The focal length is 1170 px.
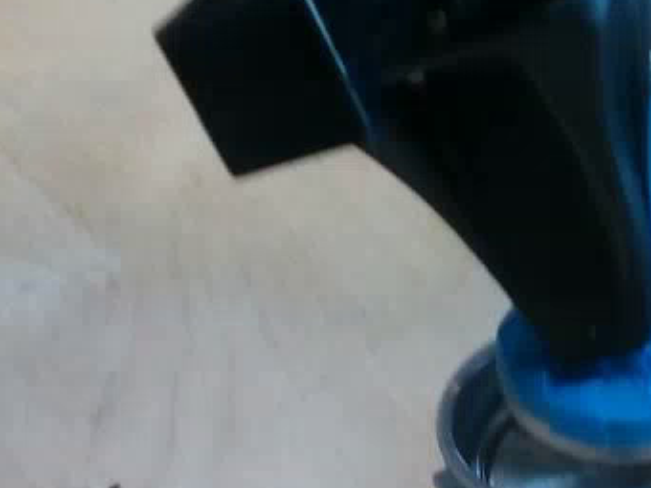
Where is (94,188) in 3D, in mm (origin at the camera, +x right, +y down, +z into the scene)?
(-75, -18, 391)

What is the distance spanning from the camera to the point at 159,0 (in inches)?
18.75

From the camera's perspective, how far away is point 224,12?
0.444 ft

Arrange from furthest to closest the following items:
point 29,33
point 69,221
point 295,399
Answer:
point 29,33 > point 69,221 > point 295,399

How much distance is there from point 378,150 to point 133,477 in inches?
5.89

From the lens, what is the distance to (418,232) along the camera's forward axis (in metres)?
0.356

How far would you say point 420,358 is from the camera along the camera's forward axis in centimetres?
31.8

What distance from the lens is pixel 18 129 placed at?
42.0 centimetres

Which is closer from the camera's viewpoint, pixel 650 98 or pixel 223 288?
pixel 650 98

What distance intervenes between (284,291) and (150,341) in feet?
0.133

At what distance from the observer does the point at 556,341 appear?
20.9 cm

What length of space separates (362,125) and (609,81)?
0.049 metres

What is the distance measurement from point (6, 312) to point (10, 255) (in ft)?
0.084

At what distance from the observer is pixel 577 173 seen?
181 mm

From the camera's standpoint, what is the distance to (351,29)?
0.441ft

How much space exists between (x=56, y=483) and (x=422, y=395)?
96mm

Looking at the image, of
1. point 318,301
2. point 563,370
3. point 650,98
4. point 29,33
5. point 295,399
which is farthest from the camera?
point 29,33

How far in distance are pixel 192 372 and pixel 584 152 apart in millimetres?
174

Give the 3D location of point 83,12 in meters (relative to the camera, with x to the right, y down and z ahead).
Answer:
(-0.095, -0.091, 0.475)

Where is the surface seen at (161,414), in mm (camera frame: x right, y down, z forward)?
(-43, 46, 315)

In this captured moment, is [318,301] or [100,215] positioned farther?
[100,215]

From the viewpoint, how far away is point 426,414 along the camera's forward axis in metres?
0.303

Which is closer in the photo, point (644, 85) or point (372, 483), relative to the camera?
point (644, 85)
